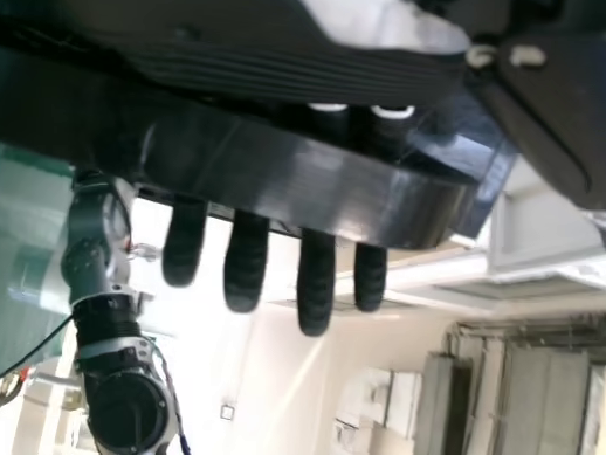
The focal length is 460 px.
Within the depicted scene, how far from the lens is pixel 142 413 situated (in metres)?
0.32

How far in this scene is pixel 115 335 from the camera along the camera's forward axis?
352 millimetres

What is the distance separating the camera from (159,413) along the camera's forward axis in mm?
319

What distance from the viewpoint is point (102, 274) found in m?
0.37

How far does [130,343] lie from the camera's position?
0.35 m

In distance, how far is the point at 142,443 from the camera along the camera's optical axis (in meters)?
0.31

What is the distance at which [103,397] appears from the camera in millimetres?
318

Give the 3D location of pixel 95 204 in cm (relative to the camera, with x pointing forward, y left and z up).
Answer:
(38.9, 18.8, 2.0)

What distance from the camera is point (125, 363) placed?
33.9 cm

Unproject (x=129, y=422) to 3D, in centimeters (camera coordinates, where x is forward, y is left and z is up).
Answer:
(31.2, 12.9, -14.9)

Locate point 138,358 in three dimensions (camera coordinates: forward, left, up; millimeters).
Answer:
(349, 133, -108)

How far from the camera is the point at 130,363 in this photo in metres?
0.34
